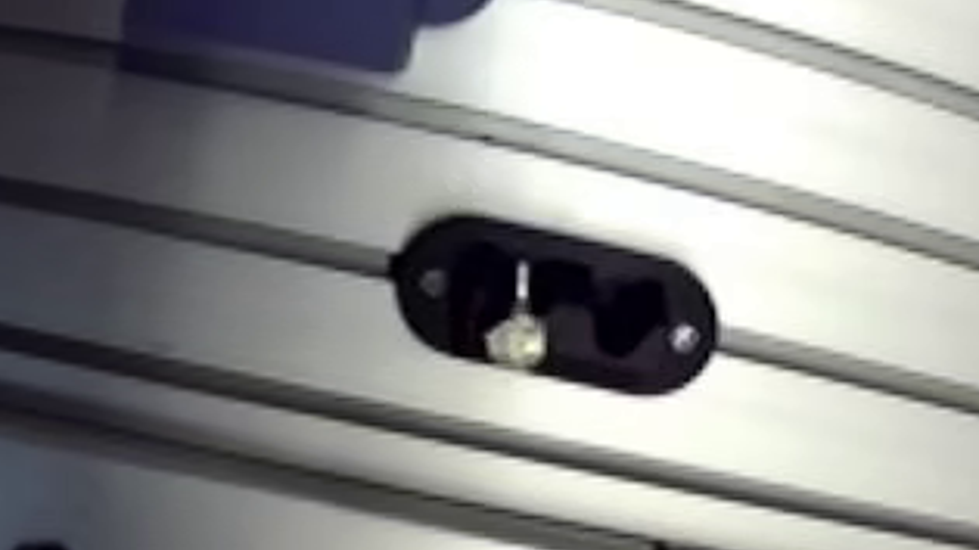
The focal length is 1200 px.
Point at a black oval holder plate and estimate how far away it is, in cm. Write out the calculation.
Pixel: (623, 299)
Edge pixels: (393, 270), (715, 342)
Span in the image = sqrt((715 - 393)**2 + (342 - 270)**2) = 330 px
True span ~ 10.5 cm
Distance = focal length * true span / span in the image = 1200 * 10.5 / 330 = 38.2 cm
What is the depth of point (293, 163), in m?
0.364
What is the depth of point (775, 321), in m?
0.393
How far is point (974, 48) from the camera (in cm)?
36.7
